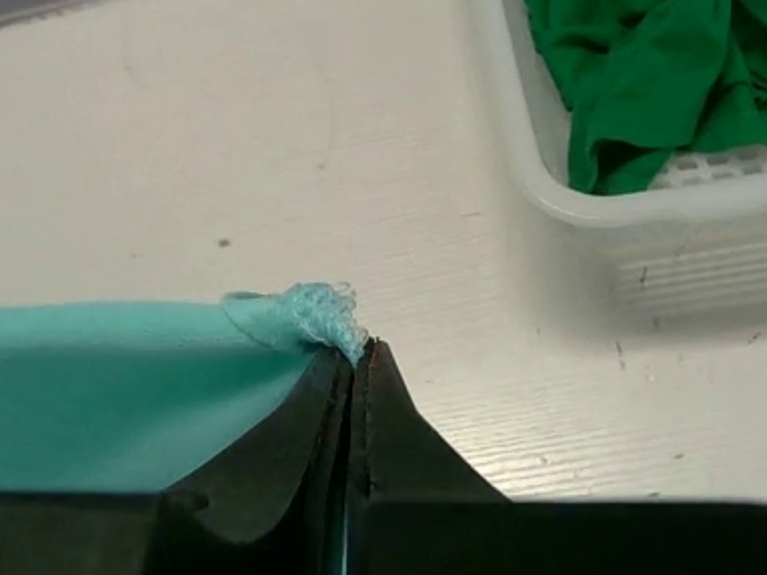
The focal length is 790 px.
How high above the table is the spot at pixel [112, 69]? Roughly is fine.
0 mm

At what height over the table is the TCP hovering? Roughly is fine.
243 mm

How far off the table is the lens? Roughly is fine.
381 mm

